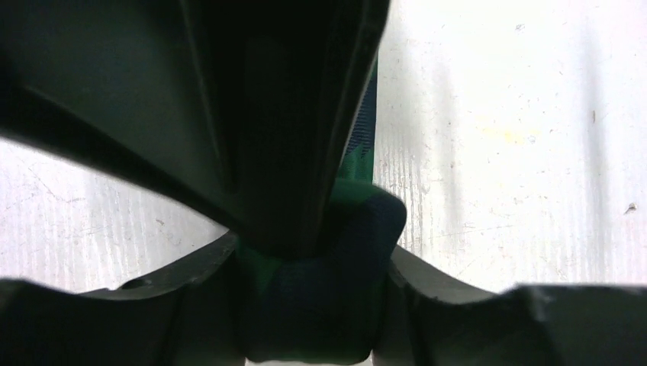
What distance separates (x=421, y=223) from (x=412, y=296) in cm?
9.7

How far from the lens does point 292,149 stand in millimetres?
66

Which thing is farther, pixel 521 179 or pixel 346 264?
pixel 521 179

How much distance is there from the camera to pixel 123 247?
15.0 centimetres

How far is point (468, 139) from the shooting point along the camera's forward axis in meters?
0.158

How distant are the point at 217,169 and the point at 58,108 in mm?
28

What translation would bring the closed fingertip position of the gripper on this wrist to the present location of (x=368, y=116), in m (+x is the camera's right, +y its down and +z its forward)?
(0.027, -0.050, 0.005)

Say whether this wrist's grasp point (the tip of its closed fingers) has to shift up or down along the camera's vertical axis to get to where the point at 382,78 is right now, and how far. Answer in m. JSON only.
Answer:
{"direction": "up", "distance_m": 0.068}

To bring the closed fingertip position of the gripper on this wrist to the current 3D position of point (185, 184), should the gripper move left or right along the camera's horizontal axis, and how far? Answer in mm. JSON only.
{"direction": "left", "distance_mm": 24}

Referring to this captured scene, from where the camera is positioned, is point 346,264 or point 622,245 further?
point 622,245

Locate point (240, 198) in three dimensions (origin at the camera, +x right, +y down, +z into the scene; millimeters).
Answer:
(-18, 3, 73)

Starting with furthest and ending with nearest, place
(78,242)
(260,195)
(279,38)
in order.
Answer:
(78,242), (260,195), (279,38)

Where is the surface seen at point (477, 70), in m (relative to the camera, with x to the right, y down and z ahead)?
(0.075, -0.056, 0.157)

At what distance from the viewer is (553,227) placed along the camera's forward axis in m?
0.162

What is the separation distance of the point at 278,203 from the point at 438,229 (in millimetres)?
108

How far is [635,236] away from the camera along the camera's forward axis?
165mm

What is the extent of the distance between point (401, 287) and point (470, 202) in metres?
0.101

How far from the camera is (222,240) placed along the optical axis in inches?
4.35

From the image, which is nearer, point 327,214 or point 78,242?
point 327,214

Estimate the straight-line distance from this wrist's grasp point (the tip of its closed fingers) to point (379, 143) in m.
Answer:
0.050

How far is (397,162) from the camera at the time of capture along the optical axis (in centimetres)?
15.7

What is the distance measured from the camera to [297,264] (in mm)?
89

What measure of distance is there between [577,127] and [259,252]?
0.167m

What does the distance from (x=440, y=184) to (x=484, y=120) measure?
0.037 m

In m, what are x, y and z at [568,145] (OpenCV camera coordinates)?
(0.122, -0.021, 0.161)

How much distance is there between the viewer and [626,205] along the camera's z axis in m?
0.164

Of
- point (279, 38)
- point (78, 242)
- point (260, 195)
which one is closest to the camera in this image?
point (279, 38)
